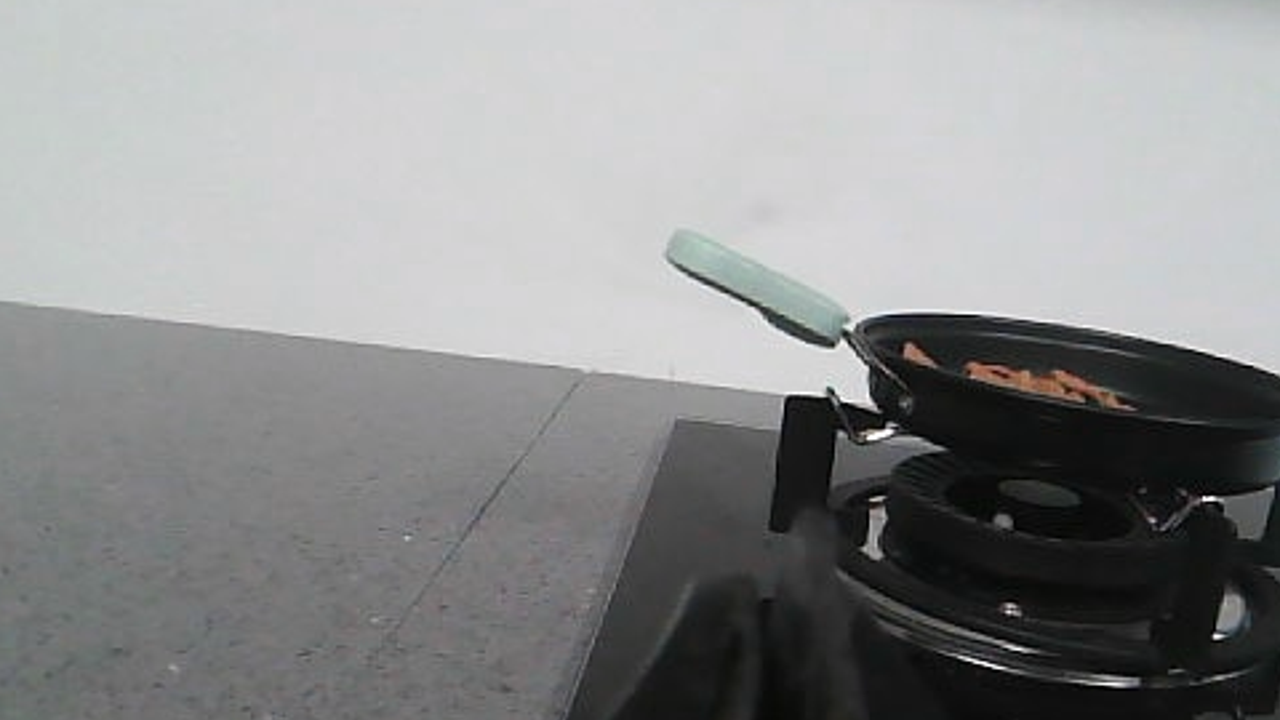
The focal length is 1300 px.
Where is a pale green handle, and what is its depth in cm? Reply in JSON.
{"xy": [804, 313], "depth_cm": 41.7}
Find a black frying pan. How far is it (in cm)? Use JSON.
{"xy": [1196, 396], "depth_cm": 51.5}
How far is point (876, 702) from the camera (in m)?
0.096
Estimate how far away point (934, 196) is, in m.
0.731
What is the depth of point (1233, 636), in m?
0.445
